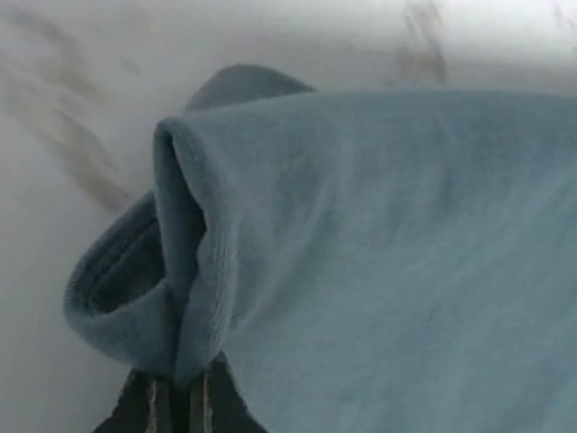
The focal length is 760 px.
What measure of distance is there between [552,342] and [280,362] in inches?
4.84

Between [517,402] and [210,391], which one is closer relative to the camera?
[210,391]

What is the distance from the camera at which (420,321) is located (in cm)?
23.3

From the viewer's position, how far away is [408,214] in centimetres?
20.6

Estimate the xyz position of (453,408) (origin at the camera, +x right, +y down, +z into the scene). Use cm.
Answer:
(5.5, 6.5, 25.9)

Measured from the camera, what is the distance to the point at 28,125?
0.577ft

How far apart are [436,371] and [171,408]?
0.153m

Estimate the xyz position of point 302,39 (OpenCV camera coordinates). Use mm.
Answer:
(3, -46, 206)

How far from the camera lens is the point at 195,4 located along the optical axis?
0.189 meters

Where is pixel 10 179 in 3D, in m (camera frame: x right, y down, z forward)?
(-0.067, -0.009, 0.177)

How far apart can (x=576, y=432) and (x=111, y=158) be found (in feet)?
0.698

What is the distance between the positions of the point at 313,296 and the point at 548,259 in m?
0.097

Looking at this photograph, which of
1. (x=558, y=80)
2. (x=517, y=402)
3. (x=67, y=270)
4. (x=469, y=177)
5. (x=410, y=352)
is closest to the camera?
(x=67, y=270)

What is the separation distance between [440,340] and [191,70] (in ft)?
0.378

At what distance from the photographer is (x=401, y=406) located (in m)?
0.242

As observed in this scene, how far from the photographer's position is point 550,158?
0.746ft

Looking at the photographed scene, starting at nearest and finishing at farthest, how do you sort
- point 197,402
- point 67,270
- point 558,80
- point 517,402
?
point 197,402, point 67,270, point 558,80, point 517,402

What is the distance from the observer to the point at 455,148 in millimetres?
211

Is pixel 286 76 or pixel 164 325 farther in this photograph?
pixel 286 76

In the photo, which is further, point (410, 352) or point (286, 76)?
point (410, 352)

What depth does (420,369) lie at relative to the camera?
242mm

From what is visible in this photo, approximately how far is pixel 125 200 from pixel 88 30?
4.3cm

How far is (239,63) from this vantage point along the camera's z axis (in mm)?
199
